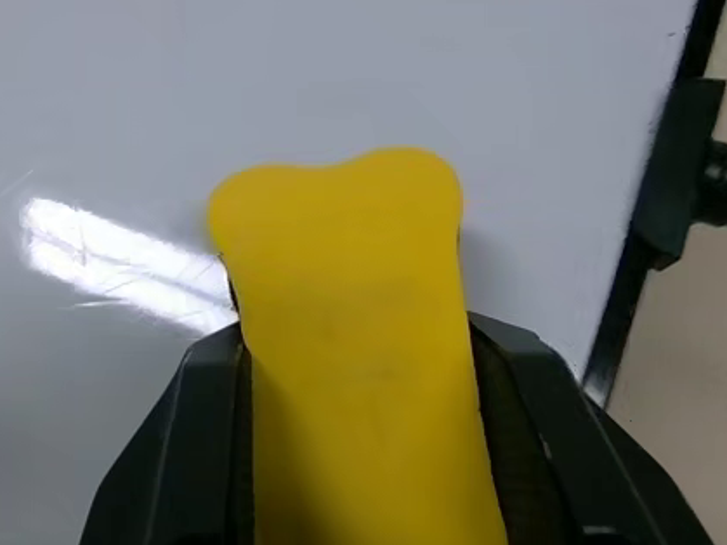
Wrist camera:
What depth would a depth sensor at the camera report for pixel (148, 106)? Roughly is fine.
Approximately 128 mm.
Judging from the image, how far is pixel (460, 351) from pixel (292, 250)? Roughly is fine.
Approximately 26 mm.
Estimate the real-world distance between pixel (443, 193) and pixel (101, 488). Roughly is fine.
Approximately 61 mm.
Estimate the camera's range to pixel (460, 351). Roughly is fine.
Approximately 90 mm.
From where the camera sits, does pixel (417, 146) lie nearer than pixel (292, 250)? (yes/no)
No.
What distance separates pixel (443, 193) from the camera? Roughly is fine.
Approximately 101 mm.
What is the distance between the camera and pixel (101, 488)? Roughly is fine.
Approximately 67 mm.
How far does the camera sit from pixel (464, 452)? Roughly is fine.
Approximately 85 mm.
